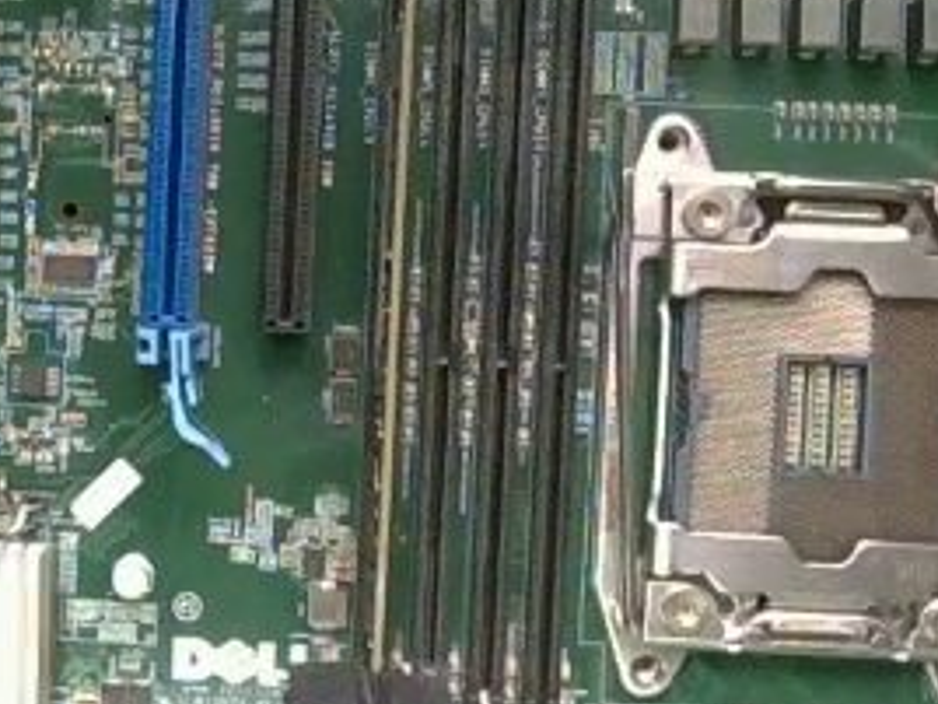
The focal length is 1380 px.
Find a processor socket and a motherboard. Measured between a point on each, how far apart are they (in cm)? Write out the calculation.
Processor socket: pixel (820, 376), depth ≈ 24.3 cm
Motherboard: pixel (446, 64), depth ≈ 24.4 cm
Offset across the image ≈ 8.6 cm
Depth offset = 24.4 - 24.3 = 0.1 cm
Distance = √(offset across the image² + depth offset²) = √(8.6² + 0.1²) = 8.6 cm
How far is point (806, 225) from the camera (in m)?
0.240
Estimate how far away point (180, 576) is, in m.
0.250
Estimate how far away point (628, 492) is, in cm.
23.7
